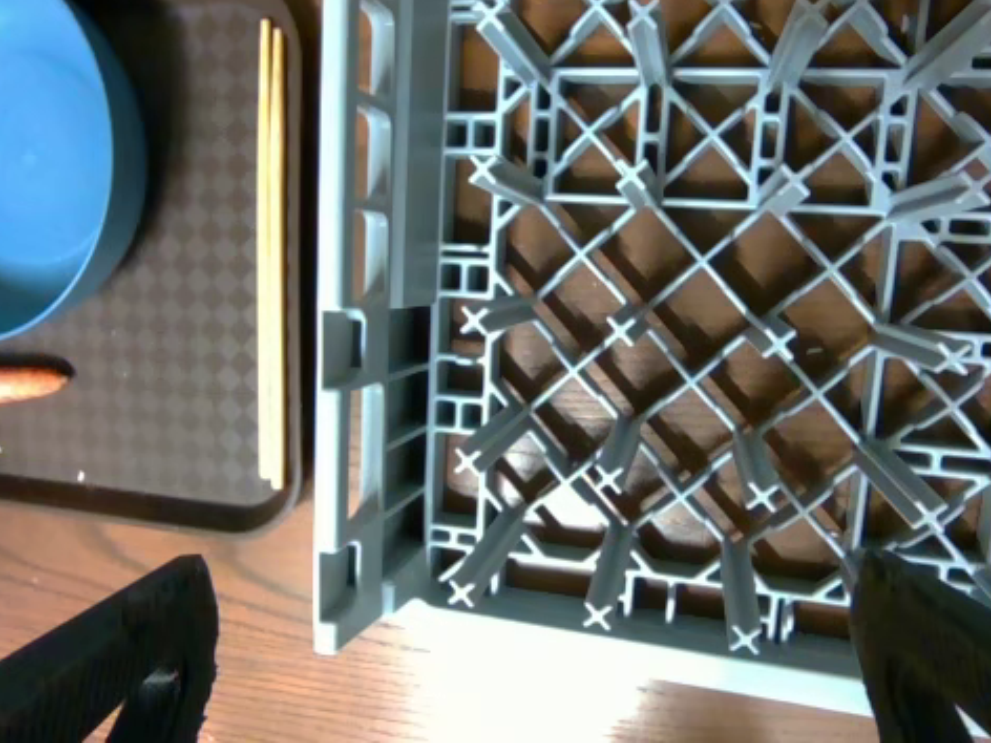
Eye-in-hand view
sideways + vertical offset from gripper axis to the blue dish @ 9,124
A. left by 0.304 metres, down by 0.035 metres B. left by 0.304 metres, up by 0.035 metres C. right by 0.304 metres, down by 0.035 metres D. right by 0.304 metres, up by 0.035 metres
-> B
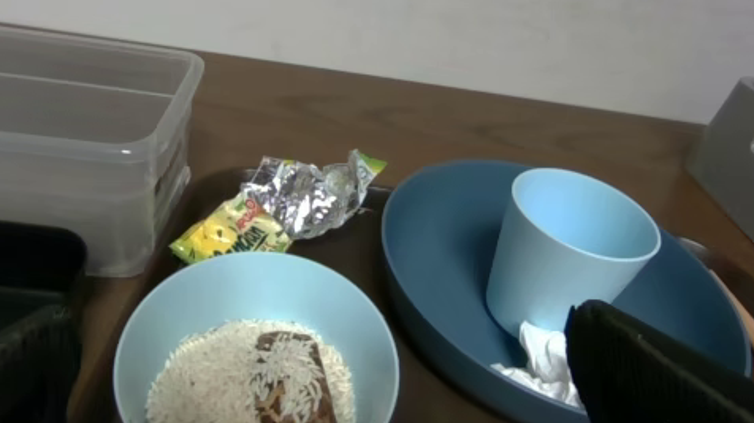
sideways + vertical offset from gripper axis to the black tray @ 436,407
A. left by 0.057 metres, up by 0.162 metres B. right by 0.057 metres, up by 0.162 metres C. right by 0.057 metres, down by 0.162 metres D. left by 0.057 metres, down by 0.162 metres
-> C
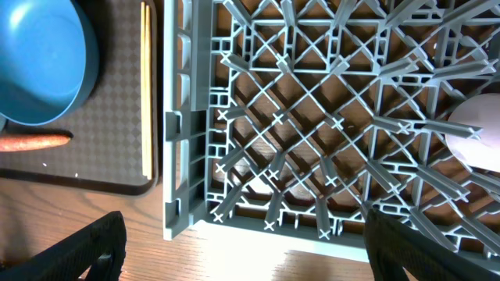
sideways + vertical offset from gripper axis to the blue dish @ 49,51
A. left by 0.301 metres, up by 0.034 metres B. right by 0.301 metres, down by 0.034 metres C. right by 0.301 metres, up by 0.034 metres D. left by 0.301 metres, down by 0.034 metres
-> A
